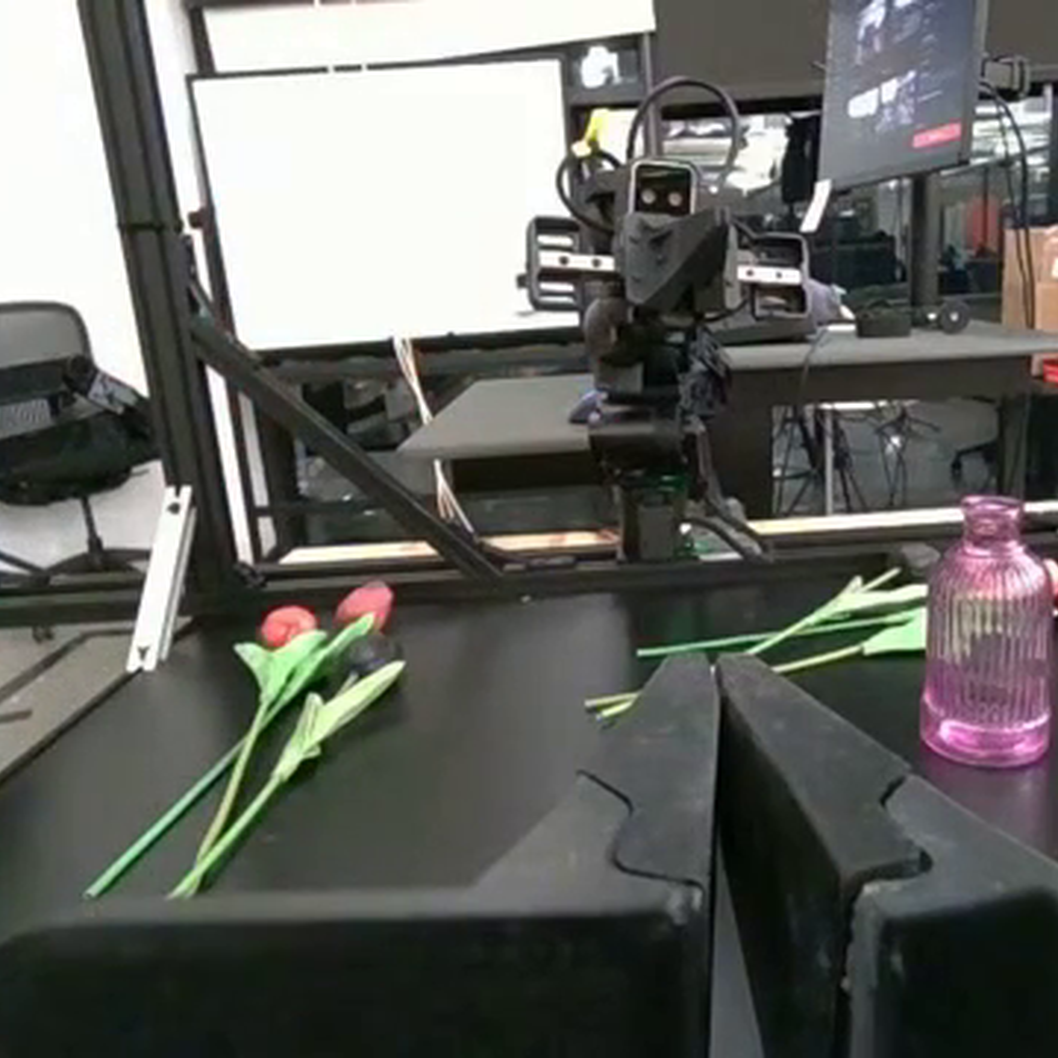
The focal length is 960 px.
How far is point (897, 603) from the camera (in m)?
0.670
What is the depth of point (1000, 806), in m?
0.436
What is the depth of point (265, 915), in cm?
3.5
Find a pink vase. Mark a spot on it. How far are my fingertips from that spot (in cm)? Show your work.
Where the fingertips would meet: pixel (731, 691), depth ~ 10.9 cm
Pink vase: pixel (988, 586), depth ~ 45.2 cm
Forward = object depth - fingertip depth = 45.2 - 10.9 = 34.3 cm
Right of the fingertips ~ 15.5 cm
Down from the fingertips ~ 0.9 cm
Straight-line distance = sqrt(forward**2 + right**2 + down**2) = sqrt(34.3**2 + 15.5**2 + 0.9**2) = 37.7 cm
